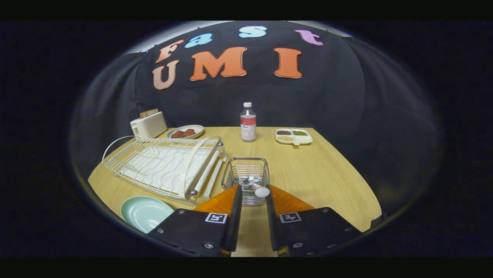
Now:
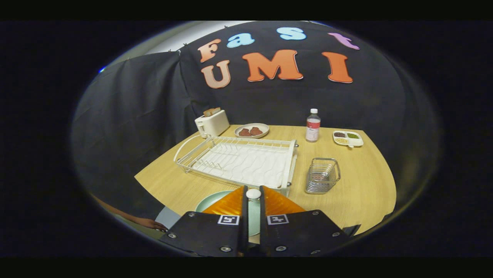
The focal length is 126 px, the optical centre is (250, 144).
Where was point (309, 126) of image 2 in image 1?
[242, 122]
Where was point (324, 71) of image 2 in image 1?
[271, 66]
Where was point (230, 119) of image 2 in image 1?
[168, 122]
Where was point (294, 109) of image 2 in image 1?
[235, 108]
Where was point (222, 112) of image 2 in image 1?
[159, 113]
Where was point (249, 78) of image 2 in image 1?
[191, 78]
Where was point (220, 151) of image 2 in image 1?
[147, 155]
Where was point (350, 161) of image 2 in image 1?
[297, 161]
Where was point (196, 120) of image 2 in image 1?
[131, 122]
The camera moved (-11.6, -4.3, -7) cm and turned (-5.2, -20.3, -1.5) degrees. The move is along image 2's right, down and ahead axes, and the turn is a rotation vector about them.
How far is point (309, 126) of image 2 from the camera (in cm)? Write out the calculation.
Same point in image 1: (242, 122)
Lens distortion: too large to triangulate
Depth ≈ 50.7 cm
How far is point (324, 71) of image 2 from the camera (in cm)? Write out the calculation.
Same point in image 1: (271, 66)
Lens distortion: too large to triangulate
Depth ≈ 50.7 cm
